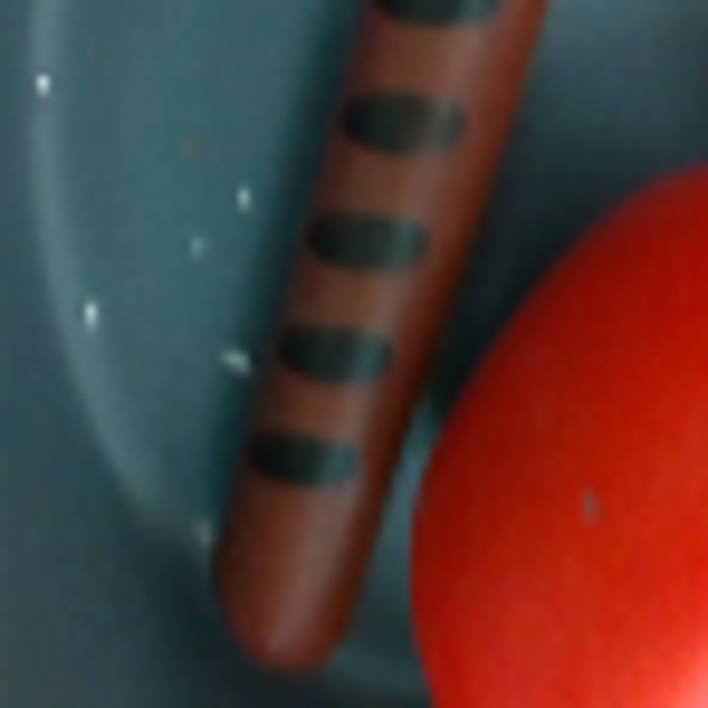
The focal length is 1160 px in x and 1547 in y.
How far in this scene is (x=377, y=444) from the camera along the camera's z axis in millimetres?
152

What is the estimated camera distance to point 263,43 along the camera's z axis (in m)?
0.156

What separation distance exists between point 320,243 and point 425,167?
16 mm

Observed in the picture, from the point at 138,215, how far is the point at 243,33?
0.025 m

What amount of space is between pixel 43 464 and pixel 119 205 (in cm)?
2.9

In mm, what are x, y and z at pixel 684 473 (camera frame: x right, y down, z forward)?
(35, 9, 125)

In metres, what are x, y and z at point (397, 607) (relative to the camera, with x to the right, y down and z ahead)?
(0.006, 0.027, 0.169)

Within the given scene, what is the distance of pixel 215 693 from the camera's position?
16.2 centimetres

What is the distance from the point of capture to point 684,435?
0.411ft

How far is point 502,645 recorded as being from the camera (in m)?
0.133

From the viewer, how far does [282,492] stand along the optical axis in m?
0.154

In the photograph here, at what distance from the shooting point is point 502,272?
15.9 cm

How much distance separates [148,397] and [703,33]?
3.34 inches

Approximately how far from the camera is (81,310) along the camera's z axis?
166 mm

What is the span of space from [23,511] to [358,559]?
45 mm

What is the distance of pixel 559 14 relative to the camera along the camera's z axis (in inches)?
5.89

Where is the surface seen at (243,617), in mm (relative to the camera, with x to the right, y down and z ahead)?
(-15, 27, 160)
